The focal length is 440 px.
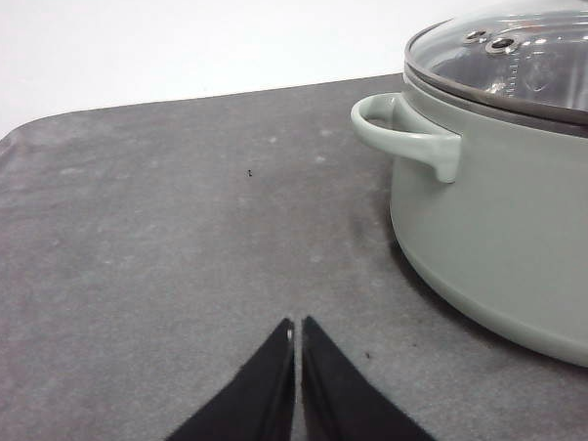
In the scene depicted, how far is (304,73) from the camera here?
0.71 m

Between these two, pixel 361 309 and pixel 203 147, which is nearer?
pixel 361 309

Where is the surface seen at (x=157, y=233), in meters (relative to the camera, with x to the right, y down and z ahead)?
(-0.120, 0.011, 0.394)

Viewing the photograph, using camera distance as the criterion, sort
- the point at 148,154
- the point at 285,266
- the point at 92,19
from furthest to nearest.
the point at 92,19 > the point at 148,154 > the point at 285,266

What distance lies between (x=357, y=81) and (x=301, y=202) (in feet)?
1.25

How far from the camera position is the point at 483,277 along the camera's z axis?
226 millimetres

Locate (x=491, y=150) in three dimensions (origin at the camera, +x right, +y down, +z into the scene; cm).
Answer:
(8.8, -3.1, 19.6)

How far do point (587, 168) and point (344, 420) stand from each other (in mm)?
151

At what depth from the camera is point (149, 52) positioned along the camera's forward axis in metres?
0.68

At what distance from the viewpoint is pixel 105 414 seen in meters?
0.25

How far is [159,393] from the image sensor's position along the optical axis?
25.3 centimetres

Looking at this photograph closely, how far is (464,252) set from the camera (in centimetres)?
23.0

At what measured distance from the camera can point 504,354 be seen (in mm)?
250

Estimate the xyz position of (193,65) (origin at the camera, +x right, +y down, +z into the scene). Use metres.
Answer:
(-0.155, -0.241, 0.696)

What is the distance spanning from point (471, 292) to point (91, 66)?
664 mm

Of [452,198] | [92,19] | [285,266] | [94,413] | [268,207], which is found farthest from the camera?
[92,19]

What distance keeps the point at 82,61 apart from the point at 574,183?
2.306 feet

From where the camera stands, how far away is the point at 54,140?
2.052 ft

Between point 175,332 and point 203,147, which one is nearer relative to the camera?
point 175,332

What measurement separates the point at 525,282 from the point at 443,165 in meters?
0.07

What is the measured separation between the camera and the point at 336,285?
31.4 cm

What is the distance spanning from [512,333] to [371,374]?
0.08 meters

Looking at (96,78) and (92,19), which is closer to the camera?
(92,19)
